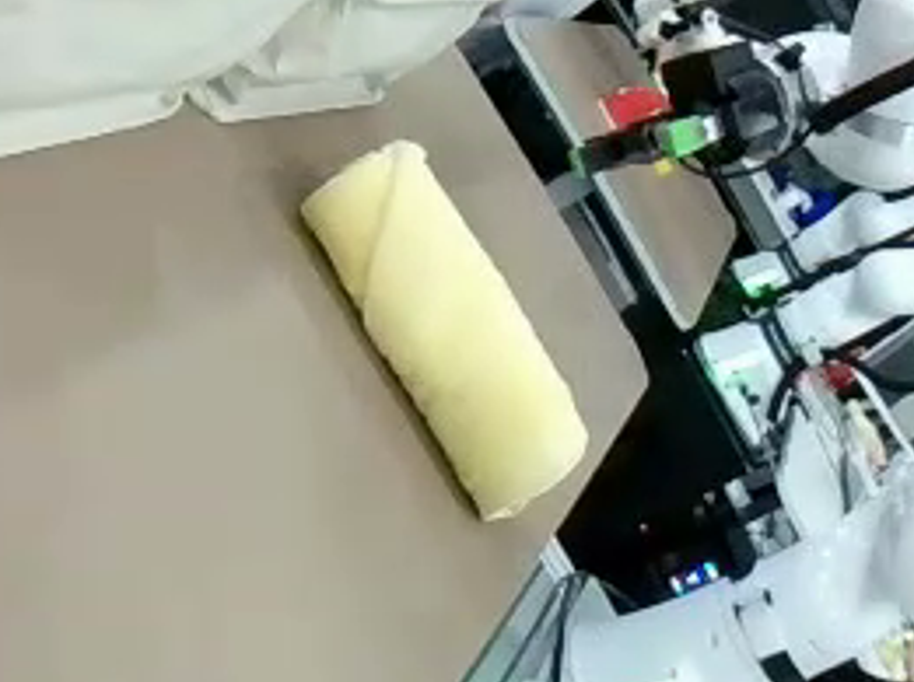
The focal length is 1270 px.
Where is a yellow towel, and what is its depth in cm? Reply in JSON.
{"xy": [442, 316], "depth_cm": 68.6}
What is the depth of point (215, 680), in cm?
46.8
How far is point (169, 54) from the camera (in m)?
0.527
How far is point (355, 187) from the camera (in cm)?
68.9
